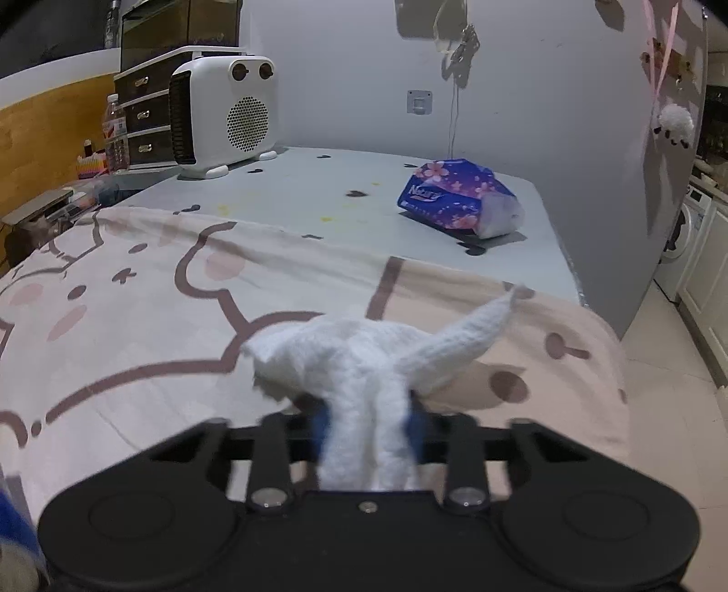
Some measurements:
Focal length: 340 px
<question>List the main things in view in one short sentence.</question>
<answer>In view are a white fan heater, a flowered tissue pack, a white tissue, a patterned cloth, a table, a plastic bottle and a black gripper.</answer>
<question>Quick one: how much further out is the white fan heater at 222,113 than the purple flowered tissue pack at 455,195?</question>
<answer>14.9 cm</answer>
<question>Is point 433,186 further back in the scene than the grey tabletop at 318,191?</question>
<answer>no</answer>
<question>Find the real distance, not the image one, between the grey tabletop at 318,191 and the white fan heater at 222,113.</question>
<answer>26.7 cm</answer>
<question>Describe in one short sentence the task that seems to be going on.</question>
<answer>A gripper seems to be picking up or moving a piece of white tissue over a table.</answer>
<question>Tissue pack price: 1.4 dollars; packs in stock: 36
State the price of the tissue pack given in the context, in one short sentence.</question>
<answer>The tissue pack costs 1.4 dollars.</answer>
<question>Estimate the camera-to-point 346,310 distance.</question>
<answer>23.0 cm</answer>
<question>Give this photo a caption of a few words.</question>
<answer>Gripper holding a white tissue over a table</answer>
